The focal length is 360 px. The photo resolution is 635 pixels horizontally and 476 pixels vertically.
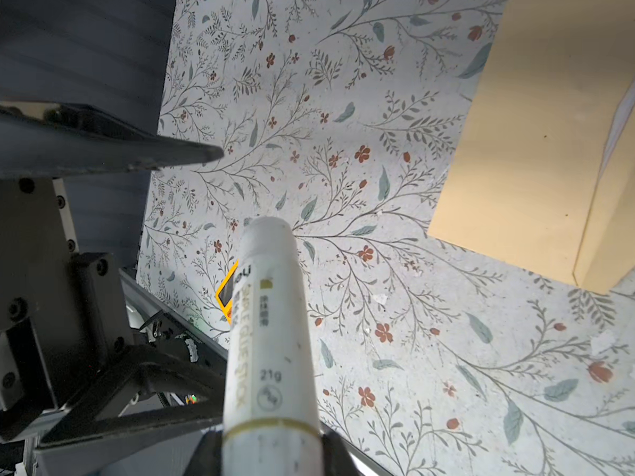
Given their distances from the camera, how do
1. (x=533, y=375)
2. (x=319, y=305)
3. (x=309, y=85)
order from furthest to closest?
(x=309, y=85) > (x=319, y=305) > (x=533, y=375)

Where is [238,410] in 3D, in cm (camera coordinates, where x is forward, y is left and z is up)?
(8.1, 1.9, -3.8)

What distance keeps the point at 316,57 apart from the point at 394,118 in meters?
0.132

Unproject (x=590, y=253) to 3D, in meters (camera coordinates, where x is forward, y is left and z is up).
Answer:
(0.265, -0.180, -0.011)

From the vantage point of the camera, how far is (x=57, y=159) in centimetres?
9.9

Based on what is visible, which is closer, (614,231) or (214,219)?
(614,231)

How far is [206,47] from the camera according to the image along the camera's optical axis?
563 mm

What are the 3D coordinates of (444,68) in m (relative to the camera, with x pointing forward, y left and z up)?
(0.335, -0.109, 0.139)

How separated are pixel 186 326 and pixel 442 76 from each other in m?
0.471

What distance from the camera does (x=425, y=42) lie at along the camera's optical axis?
0.347 meters

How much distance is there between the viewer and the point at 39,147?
0.319 ft

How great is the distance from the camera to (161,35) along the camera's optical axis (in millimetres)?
690

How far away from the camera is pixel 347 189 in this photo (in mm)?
387

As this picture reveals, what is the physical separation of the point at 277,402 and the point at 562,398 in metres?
0.268

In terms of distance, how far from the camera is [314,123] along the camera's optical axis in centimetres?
42.1

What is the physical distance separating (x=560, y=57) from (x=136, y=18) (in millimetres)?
689

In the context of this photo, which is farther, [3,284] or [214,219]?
[214,219]

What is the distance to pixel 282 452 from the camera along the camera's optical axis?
0.074 m

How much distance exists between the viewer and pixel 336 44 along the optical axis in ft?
1.337

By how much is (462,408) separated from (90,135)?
31.9cm

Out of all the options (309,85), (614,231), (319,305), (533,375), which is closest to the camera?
(614,231)

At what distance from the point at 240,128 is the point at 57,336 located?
1.329 ft
